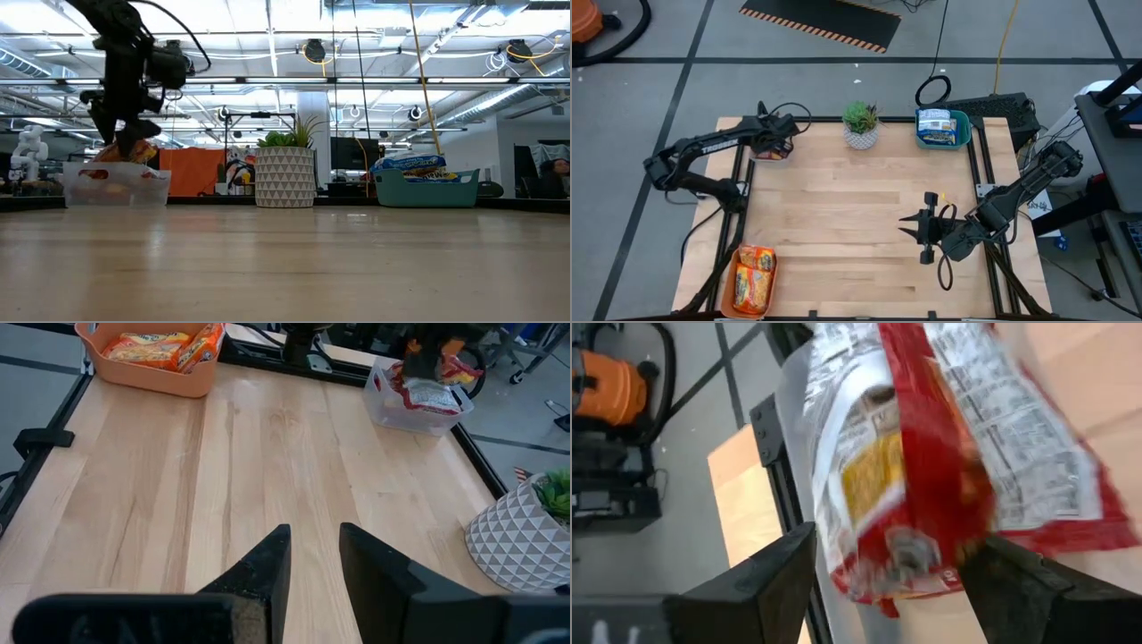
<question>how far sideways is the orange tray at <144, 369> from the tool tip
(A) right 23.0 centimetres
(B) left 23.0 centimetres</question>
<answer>(B)</answer>
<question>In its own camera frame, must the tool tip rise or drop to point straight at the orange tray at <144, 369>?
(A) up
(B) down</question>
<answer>(A)</answer>
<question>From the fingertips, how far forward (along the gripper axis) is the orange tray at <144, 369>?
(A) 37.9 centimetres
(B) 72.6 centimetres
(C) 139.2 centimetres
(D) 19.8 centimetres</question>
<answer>(A)</answer>
